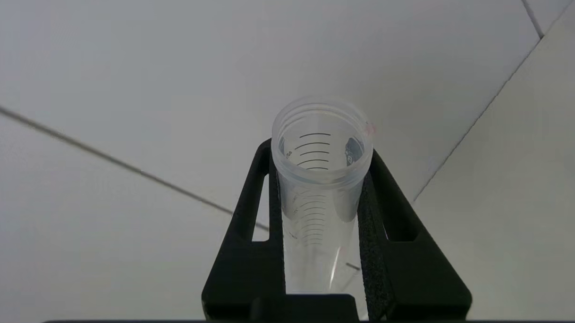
Prompt: please estimate depth for the spot at pixel (568, 182)
Report lengths in millimeters. Number only.
Response: 310

Prompt: Which is at less depth: the spot at pixel (397, 61) or the spot at pixel (441, 135)?
Response: spot at pixel (397, 61)

Prompt: I'd like to know the distance between the spot at pixel (397, 61) and the spot at pixel (368, 57). Report lengths in millimeters. Number only.
Response: 38

